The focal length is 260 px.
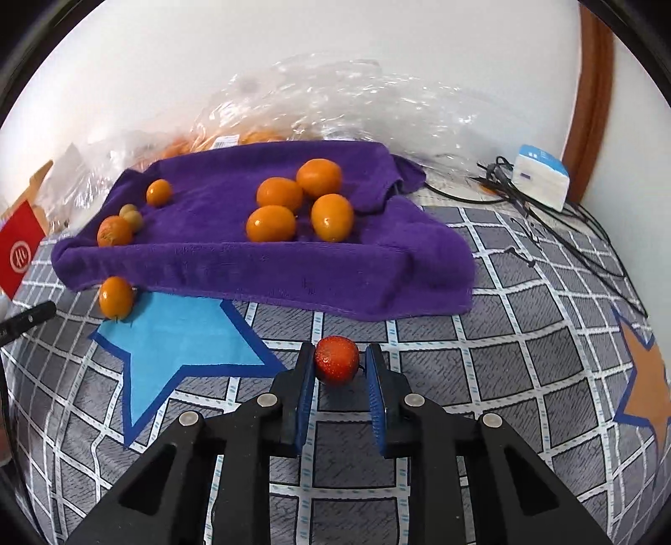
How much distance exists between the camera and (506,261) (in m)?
0.175

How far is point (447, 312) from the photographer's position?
14.9cm

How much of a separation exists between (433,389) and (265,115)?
0.419 meters

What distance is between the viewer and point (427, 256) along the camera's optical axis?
13.8cm

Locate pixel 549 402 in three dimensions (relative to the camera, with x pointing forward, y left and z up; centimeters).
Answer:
(10.1, -12.0, -6.7)

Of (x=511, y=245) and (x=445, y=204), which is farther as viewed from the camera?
(x=445, y=204)

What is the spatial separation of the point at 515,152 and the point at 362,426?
0.524 m

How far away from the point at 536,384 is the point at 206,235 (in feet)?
0.870

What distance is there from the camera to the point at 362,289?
14.2 cm

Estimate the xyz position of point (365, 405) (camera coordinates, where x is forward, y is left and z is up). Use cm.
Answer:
(11.6, -1.2, -5.8)

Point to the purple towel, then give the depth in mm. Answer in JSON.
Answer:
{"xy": [261, 268], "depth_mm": 144}

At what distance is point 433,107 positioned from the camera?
0.938 ft

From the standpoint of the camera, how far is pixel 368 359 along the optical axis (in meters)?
0.108

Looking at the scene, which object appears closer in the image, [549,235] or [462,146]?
[549,235]

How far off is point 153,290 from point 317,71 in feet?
1.262

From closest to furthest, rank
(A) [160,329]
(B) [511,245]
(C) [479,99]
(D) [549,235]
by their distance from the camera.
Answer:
(A) [160,329]
(B) [511,245]
(D) [549,235]
(C) [479,99]

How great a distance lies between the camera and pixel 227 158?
0.919 ft

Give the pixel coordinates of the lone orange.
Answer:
(116, 296)

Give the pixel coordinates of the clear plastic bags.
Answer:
[335,104]

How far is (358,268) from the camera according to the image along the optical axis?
0.452 feet
